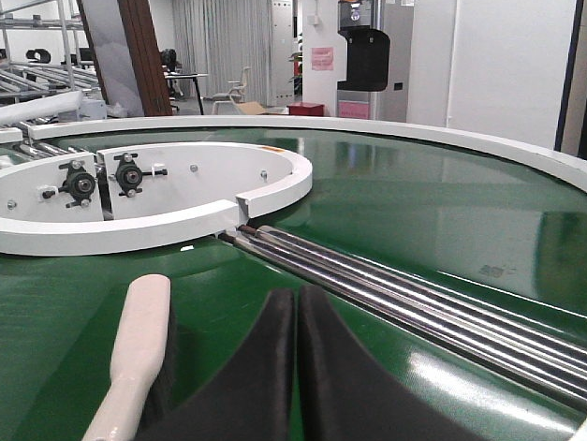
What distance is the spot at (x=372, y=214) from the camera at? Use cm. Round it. ~76 cm
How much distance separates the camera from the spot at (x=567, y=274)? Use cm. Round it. ~55 cm
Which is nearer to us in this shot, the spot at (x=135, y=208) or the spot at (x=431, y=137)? the spot at (x=135, y=208)
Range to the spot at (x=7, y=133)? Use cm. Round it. ~137 cm
